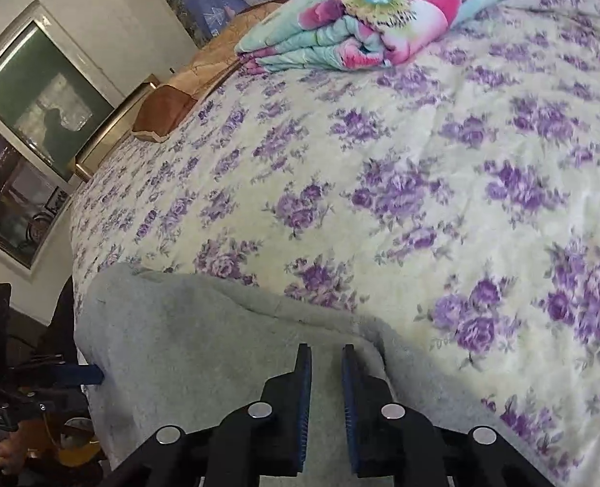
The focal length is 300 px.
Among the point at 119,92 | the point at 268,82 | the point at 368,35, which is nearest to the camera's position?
the point at 368,35

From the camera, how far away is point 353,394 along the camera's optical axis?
8.4cm

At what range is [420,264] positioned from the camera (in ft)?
0.579

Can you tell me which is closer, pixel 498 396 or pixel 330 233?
pixel 498 396

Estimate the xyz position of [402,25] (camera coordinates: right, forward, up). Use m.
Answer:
(0.110, 0.268, 0.262)

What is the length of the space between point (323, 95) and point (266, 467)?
0.361 metres

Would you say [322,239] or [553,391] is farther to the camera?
[322,239]

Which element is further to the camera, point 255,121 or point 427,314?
point 255,121

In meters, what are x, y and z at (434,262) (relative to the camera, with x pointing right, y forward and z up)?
(0.083, 0.172, -0.010)

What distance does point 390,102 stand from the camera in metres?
0.274

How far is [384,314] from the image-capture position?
170mm

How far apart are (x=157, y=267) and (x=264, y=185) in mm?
147

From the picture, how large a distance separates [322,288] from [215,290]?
0.238 feet

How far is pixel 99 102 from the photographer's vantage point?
125.6 centimetres

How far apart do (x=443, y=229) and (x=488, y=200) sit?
40mm

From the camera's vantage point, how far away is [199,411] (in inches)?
5.66

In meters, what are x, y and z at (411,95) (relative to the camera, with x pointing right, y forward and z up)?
(0.111, 0.272, 0.159)

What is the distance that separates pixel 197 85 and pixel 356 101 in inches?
19.29

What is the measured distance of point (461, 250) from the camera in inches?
6.57

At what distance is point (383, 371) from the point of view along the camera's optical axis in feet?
0.379

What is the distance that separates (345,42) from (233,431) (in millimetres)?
413

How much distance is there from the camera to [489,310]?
0.455ft

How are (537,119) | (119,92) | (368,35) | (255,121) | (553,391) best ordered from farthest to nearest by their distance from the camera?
(119,92)
(255,121)
(368,35)
(537,119)
(553,391)
